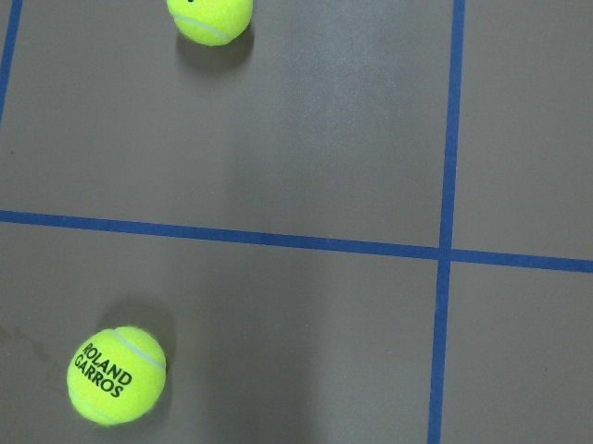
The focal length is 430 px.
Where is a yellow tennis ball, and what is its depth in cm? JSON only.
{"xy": [116, 370], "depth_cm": 29.5}
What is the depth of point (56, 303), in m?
0.365
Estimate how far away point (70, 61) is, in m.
0.387
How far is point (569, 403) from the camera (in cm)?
33.4
